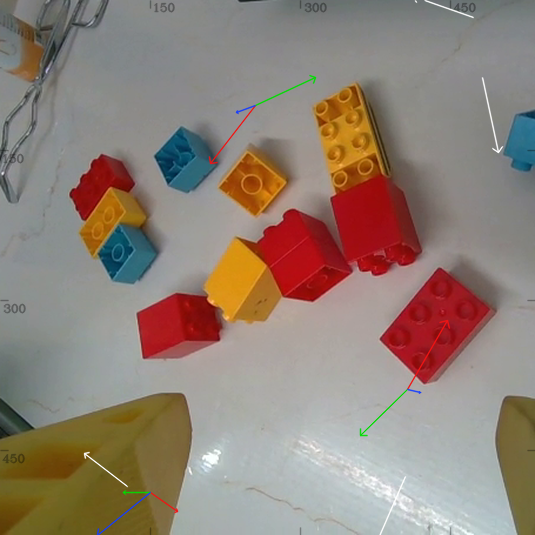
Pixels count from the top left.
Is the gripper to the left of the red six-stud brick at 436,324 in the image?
yes
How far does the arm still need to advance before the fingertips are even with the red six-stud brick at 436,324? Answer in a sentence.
That'd be 115 mm.
